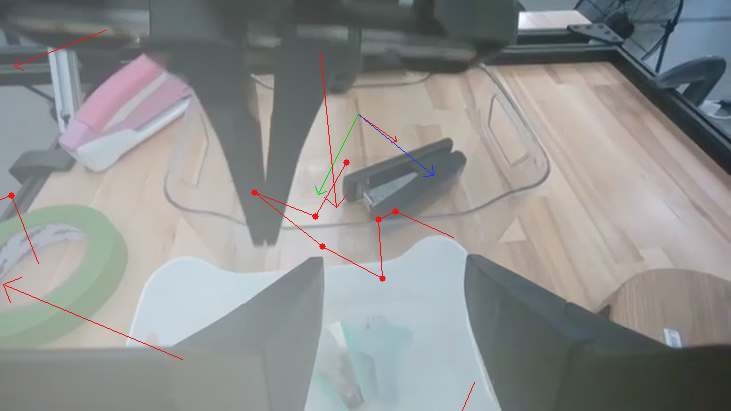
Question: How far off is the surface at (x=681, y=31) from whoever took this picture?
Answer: 1.782 meters

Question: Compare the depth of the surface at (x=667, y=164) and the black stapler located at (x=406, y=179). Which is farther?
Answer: the surface at (x=667, y=164)

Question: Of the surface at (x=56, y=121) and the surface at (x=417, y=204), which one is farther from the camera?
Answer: the surface at (x=56, y=121)

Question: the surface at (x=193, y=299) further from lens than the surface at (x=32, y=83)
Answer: no

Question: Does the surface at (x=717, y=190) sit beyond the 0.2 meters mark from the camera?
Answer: yes

